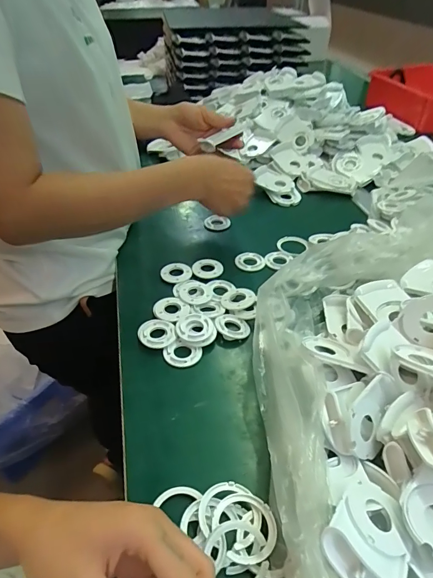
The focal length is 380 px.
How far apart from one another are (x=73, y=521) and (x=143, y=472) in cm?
11.4

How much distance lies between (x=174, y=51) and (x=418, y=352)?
111.6 centimetres

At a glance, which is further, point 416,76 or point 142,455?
point 416,76

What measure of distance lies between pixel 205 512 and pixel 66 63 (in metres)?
0.456

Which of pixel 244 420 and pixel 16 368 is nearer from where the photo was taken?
pixel 244 420

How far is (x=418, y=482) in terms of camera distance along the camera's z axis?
27.8 cm

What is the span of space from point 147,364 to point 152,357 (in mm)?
11

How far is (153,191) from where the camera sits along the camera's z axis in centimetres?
46.5

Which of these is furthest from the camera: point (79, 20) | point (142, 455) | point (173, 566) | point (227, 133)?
point (227, 133)

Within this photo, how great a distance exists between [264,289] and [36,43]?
335 millimetres

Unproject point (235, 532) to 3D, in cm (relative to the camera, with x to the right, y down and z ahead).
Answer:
(1.6, 19.8, 28.7)

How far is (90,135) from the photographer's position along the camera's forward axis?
504 millimetres

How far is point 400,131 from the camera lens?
1048mm

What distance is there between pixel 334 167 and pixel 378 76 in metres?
0.511

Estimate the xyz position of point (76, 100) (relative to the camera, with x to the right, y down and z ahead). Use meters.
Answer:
(-0.165, -0.217, 0.461)

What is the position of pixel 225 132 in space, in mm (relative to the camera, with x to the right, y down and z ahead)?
(12, -243, 630)

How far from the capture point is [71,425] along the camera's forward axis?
3.516 ft

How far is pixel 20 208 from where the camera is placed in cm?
40.3

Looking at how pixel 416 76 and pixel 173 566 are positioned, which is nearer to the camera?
pixel 173 566

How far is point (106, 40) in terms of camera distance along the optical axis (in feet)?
1.618

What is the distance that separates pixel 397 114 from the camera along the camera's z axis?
45.11 inches

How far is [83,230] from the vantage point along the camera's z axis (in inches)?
17.88

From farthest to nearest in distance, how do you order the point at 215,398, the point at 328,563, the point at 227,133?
1. the point at 227,133
2. the point at 215,398
3. the point at 328,563
